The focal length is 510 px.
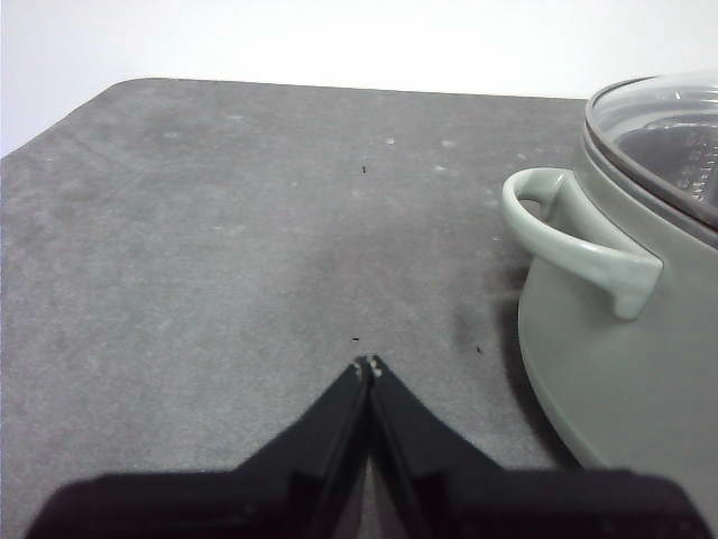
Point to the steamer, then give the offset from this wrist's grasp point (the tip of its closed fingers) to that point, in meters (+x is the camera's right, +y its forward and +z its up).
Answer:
(628, 338), offset (0.091, 0.045, 0.003)

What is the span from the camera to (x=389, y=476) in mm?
93

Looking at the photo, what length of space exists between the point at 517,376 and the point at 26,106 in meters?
0.810

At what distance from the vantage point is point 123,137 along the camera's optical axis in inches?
21.27

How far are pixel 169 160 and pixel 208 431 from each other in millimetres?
335

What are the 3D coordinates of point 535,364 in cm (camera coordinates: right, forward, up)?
(7.8, 23.7, -4.4)

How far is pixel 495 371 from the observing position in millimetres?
292

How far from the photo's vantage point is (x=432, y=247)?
395 mm

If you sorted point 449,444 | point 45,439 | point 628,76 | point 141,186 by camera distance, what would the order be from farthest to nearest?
1. point 628,76
2. point 141,186
3. point 45,439
4. point 449,444

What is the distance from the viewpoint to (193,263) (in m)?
0.360

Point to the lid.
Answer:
(662,128)

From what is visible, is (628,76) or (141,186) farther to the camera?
(628,76)

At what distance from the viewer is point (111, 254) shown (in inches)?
14.32

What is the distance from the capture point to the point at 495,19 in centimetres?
69.6

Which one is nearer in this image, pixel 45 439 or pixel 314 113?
pixel 45 439

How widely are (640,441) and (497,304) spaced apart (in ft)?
0.540

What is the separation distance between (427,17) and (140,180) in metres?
0.453

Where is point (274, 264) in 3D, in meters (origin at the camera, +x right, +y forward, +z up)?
(-0.067, 0.365, 0.004)

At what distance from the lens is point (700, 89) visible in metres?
0.274
